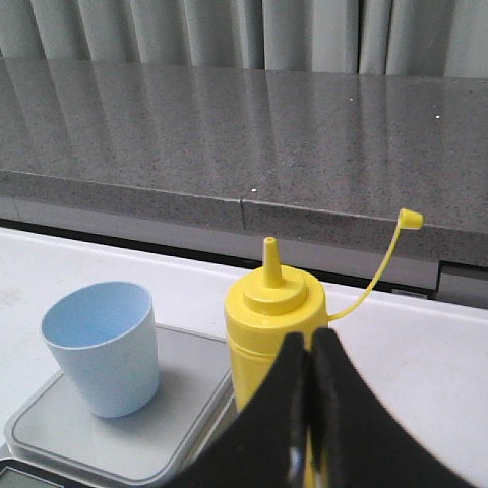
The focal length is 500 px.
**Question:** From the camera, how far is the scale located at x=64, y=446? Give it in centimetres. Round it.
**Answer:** 37 centimetres

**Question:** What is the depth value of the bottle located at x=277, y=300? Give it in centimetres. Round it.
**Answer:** 28 centimetres

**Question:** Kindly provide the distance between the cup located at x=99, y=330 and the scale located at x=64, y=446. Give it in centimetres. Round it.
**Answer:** 8 centimetres

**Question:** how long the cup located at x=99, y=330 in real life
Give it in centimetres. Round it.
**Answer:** 10 centimetres

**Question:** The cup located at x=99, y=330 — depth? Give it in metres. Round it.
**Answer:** 0.39 metres

